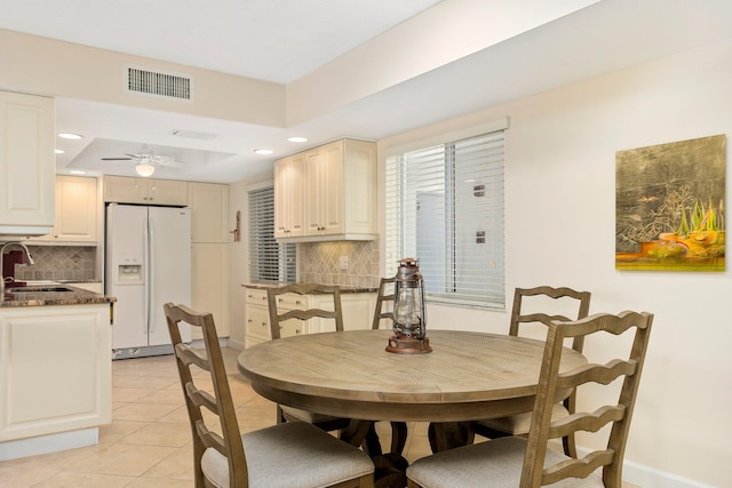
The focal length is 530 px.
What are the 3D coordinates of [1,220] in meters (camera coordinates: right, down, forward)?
(-2.18, -0.14, 3.18)

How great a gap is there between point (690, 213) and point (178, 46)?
3.03 meters

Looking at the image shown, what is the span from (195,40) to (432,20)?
145cm

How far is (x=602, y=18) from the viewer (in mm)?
2207

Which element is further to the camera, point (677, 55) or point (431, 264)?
point (431, 264)

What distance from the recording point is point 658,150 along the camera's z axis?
2.67 meters

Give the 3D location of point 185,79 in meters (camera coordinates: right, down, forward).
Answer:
(-1.24, -1.13, 3.66)

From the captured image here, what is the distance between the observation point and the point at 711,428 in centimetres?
249

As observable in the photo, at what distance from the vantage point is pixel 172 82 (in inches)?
142

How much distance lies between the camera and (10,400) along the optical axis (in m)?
3.08

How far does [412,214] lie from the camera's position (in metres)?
4.32

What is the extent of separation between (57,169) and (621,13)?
584cm

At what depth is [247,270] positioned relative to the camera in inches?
264

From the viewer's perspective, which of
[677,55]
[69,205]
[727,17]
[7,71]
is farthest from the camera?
[69,205]

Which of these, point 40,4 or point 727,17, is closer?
point 727,17

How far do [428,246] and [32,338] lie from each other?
2.72 m

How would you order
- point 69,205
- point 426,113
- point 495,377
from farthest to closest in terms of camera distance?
point 69,205 → point 426,113 → point 495,377

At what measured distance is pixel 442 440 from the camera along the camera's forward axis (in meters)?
2.19

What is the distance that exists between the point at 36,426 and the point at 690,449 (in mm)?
3570

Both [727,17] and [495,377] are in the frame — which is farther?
[727,17]

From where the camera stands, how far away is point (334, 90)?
358 cm

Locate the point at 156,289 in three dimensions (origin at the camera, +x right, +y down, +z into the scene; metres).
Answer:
(-2.47, 0.54, 6.23)

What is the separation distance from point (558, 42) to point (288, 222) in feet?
10.9
